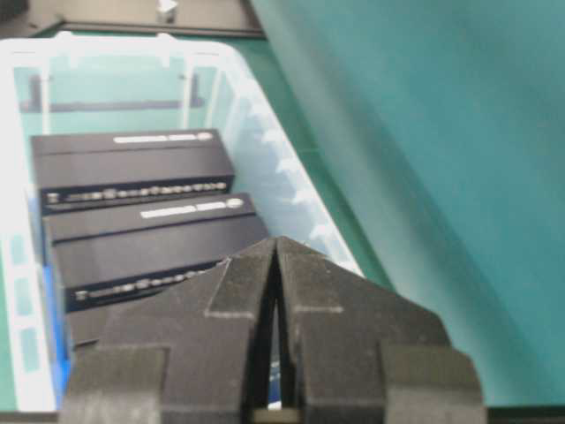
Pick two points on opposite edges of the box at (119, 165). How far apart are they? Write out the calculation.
Physical size ~ 14.3 cm
Opposite edges: (36, 176), (225, 152)
Apparent size = sqrt((225 - 36)**2 + (176 - 152)**2) = 191 px
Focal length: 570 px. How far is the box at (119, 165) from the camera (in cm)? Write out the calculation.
Distance = focal length * physical size / apparent size = 570 * 14.3 / 191 = 42.7 cm
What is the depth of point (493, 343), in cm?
49.4
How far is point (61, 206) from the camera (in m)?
0.400
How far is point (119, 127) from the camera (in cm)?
49.3
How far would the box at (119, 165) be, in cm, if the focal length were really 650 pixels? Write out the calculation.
Distance = focal length * physical size / apparent size = 650 * 14.3 / 191 = 48.7 cm
